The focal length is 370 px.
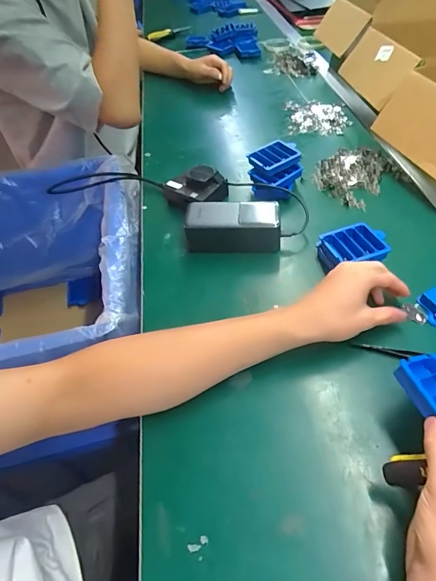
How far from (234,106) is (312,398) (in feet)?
2.22

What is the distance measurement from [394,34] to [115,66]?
596mm

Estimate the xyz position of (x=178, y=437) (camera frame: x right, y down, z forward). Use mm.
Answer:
(-35, 137, 376)

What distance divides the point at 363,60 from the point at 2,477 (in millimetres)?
1003

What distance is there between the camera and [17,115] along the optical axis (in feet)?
2.69

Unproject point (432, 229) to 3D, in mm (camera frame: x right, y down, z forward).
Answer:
(305, -88, 499)

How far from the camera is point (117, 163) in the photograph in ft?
2.23

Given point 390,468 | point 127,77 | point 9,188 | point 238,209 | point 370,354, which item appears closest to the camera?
point 390,468

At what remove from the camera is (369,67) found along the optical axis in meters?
0.67

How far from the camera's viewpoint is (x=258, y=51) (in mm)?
961

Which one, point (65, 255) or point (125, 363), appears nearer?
point (125, 363)

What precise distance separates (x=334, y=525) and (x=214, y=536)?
0.10 meters

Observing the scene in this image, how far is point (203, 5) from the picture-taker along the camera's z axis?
1309 millimetres

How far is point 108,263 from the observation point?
0.52 metres

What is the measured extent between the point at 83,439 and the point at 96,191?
0.43 metres

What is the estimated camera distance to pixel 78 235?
2.470 ft

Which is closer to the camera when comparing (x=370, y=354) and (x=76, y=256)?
(x=370, y=354)

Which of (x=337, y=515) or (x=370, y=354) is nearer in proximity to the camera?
(x=337, y=515)

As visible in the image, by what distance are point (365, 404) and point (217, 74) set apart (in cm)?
75.2

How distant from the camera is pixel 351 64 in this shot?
0.70 meters

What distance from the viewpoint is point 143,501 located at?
0.35m

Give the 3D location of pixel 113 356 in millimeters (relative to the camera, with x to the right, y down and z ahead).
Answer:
(-92, 57, 358)

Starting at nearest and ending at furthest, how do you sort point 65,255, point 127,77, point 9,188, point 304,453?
1. point 304,453
2. point 127,77
3. point 9,188
4. point 65,255
